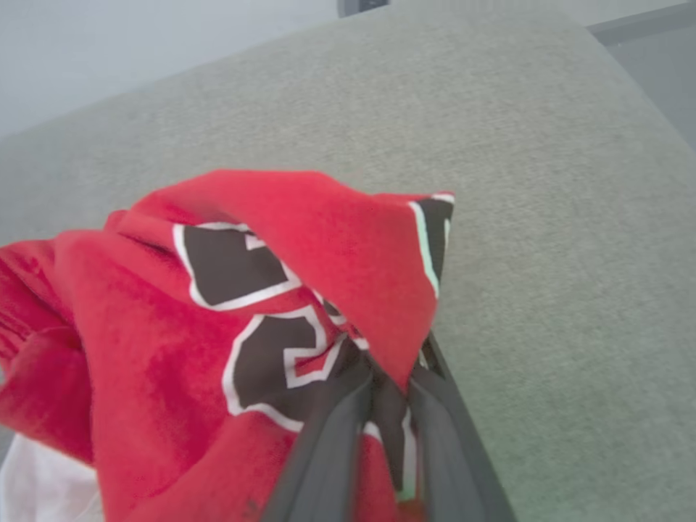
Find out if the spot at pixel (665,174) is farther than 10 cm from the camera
yes
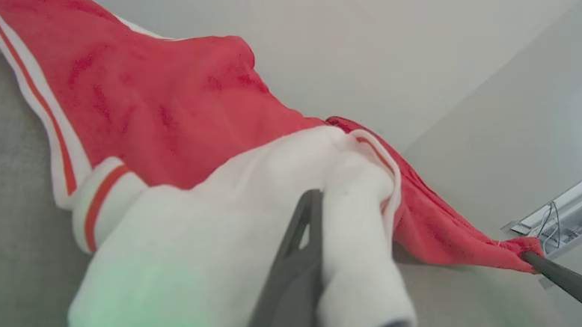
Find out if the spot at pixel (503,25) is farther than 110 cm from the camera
no
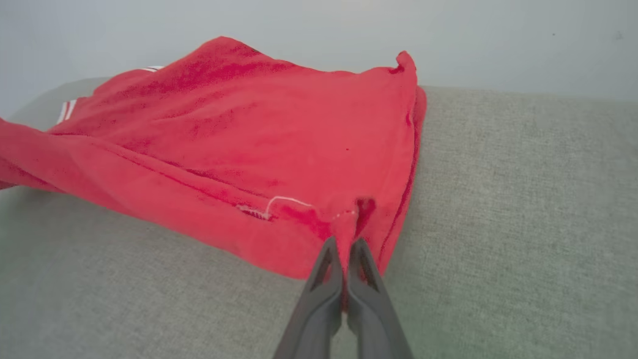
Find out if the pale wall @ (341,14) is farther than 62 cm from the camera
no
